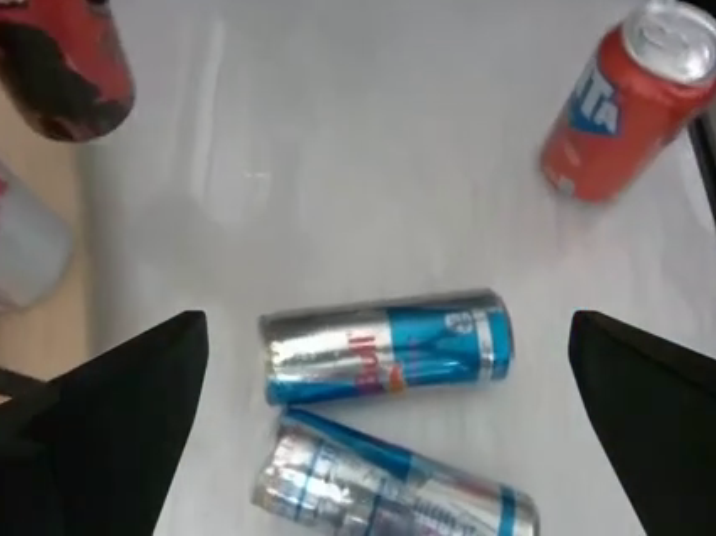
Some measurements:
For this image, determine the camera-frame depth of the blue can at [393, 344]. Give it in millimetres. Measured from the camera, the blue can at [393, 344] is 287 millimetres away.
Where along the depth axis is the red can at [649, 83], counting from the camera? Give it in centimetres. From the lens, the red can at [649, 83] is about 27.7 centimetres away.
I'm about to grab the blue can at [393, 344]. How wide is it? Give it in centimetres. The blue can at [393, 344] measures 4.7 centimetres across.
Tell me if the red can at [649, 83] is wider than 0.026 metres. Yes
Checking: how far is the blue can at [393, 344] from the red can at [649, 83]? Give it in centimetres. The distance of the blue can at [393, 344] from the red can at [649, 83] is about 18.8 centimetres.
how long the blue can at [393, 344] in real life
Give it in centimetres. Physically, the blue can at [393, 344] is about 12.9 centimetres in length.
